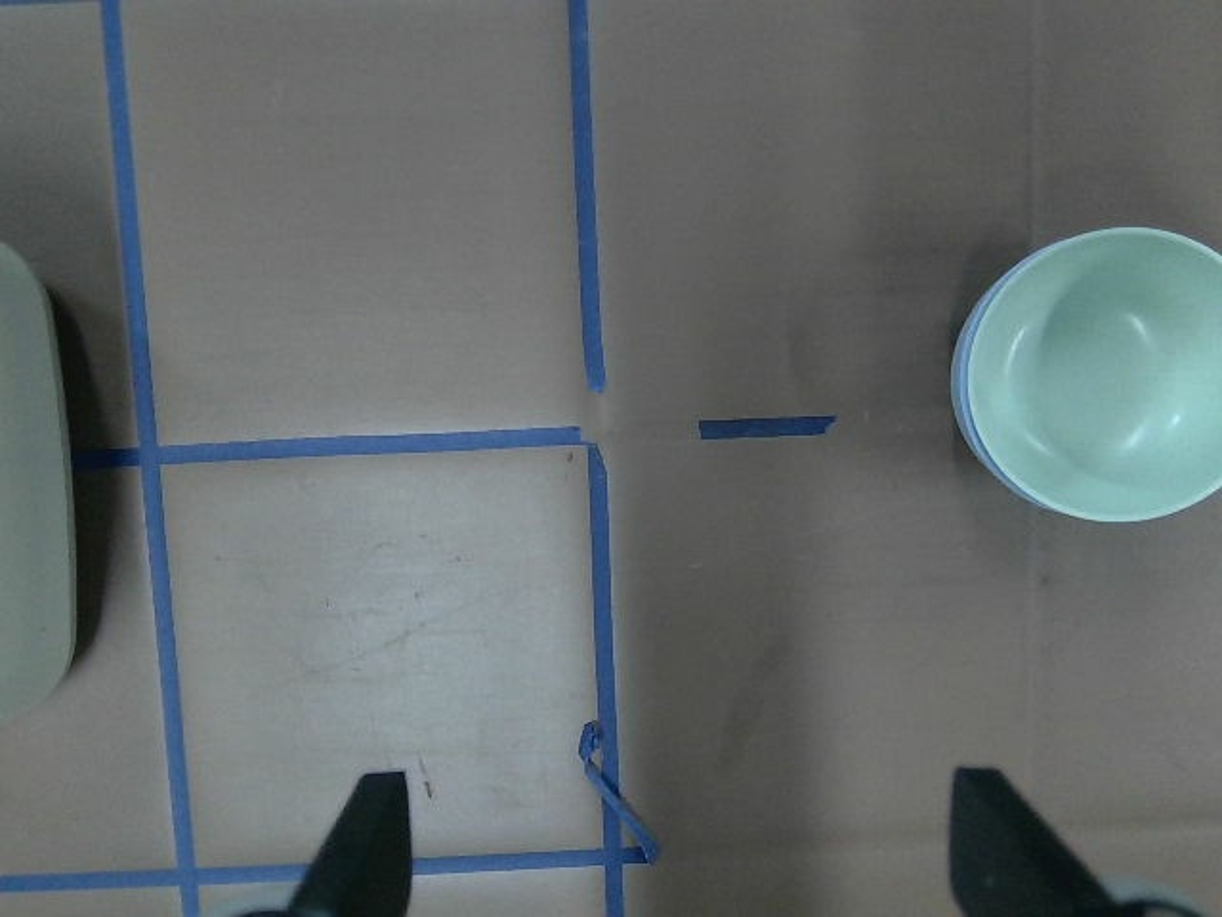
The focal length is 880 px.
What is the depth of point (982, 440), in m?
0.428
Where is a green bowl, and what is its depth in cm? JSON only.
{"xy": [1093, 362], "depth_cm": 46.9}
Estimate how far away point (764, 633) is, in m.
0.489
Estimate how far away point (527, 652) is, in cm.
48.8
